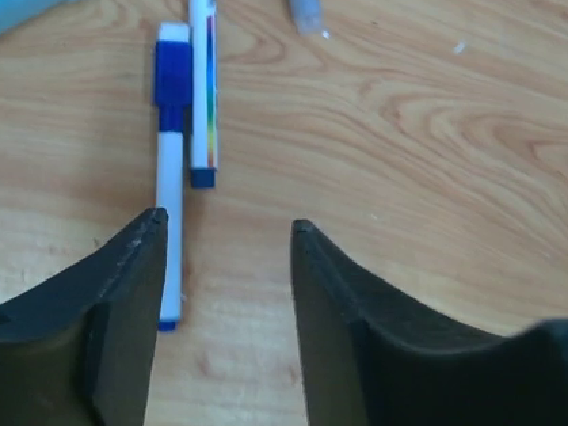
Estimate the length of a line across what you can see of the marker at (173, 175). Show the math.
Real size: about 11.0 cm
Endpoints: (173, 23), (173, 330)
Size in pixels = 330 - 23 = 307 px
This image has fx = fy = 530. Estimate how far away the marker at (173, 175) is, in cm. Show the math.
Depth = focal length * real size / size in pixels = 530 * 11.0 / 307 = 19.0 cm
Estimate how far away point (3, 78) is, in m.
0.19
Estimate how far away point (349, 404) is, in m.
0.07
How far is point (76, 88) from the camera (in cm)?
19.4
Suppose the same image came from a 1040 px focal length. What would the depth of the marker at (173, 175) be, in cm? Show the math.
Depth = focal length * real size / size in pixels = 1040 * 11.0 / 307 = 37.3 cm
